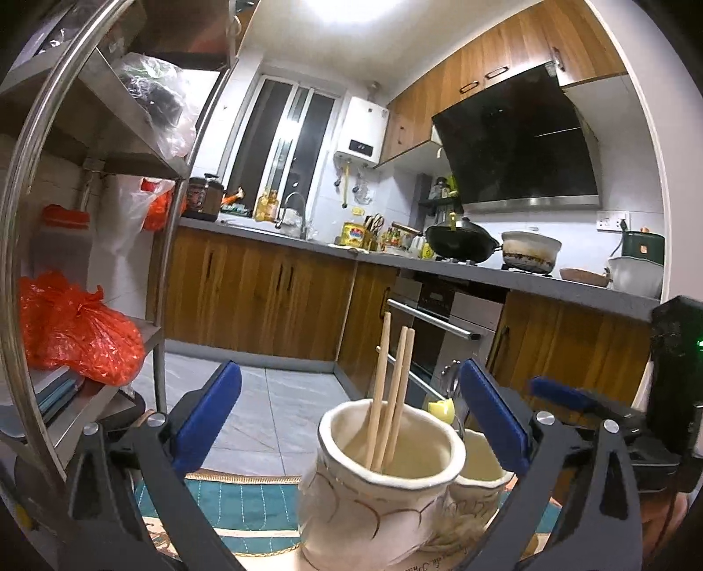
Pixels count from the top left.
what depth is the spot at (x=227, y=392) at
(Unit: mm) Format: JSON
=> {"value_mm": 96}
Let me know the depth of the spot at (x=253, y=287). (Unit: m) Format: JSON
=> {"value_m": 1.430}
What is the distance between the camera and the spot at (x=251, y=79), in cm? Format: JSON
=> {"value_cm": 154.3}
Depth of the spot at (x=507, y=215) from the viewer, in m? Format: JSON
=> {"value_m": 1.249}
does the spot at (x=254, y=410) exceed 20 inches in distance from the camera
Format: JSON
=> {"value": true}
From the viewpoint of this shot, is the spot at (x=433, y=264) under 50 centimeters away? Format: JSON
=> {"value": false}
